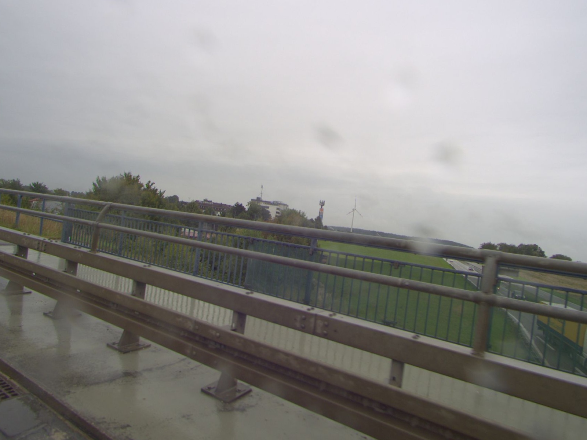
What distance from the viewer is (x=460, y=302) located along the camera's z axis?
444cm

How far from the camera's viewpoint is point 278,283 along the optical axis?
586 cm

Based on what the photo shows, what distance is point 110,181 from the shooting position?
46986 mm

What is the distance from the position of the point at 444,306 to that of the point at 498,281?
2.70m

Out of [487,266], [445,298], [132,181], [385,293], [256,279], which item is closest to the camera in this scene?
[445,298]

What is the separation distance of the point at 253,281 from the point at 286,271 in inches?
25.5

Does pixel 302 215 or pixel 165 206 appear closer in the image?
pixel 165 206

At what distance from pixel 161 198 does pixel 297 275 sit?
40.3 meters

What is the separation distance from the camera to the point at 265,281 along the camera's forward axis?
6010mm

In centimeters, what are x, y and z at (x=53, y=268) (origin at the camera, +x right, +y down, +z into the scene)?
(-464, 91, 692)

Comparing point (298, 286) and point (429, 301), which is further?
point (298, 286)

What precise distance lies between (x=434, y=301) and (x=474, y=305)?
1.53 feet

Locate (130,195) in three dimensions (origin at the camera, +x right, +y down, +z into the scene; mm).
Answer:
(-18955, -2703, 42136)

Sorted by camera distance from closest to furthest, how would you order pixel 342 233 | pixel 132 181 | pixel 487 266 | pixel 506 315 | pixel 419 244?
1. pixel 419 244
2. pixel 342 233
3. pixel 506 315
4. pixel 132 181
5. pixel 487 266

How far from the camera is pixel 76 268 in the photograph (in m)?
4.31

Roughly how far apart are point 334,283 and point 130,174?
52.3 metres

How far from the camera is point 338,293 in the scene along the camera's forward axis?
5.34m

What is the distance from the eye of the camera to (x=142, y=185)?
53.0 metres

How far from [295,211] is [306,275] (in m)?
49.4

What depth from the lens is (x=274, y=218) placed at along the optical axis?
50.7 m

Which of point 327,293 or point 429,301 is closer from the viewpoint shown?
point 429,301

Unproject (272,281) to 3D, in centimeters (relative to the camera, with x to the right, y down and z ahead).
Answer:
(-35, 98, 595)

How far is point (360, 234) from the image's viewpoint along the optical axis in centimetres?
263
